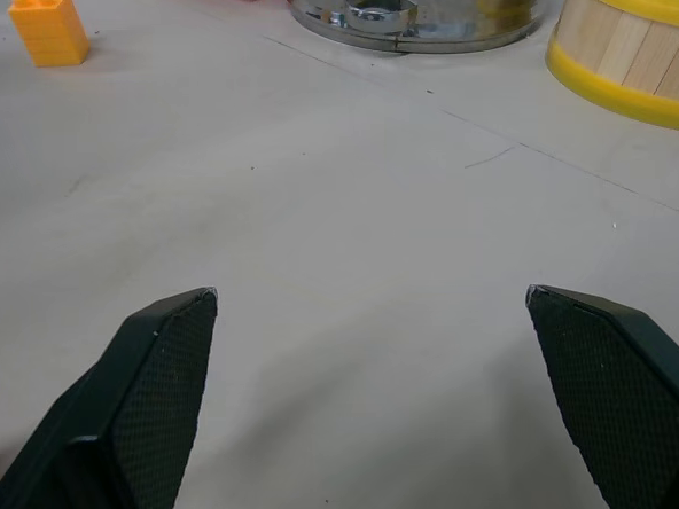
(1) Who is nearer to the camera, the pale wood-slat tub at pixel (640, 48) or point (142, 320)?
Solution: point (142, 320)
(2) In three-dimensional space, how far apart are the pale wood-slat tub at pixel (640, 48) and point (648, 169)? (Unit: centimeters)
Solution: 8.9 centimeters
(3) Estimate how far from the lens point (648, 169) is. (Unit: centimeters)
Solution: 25.0 centimeters
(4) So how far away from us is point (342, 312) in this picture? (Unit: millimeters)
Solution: 168 millimeters
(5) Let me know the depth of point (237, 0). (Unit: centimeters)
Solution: 43.1 centimeters
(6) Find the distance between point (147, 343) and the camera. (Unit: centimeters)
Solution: 6.8 centimeters
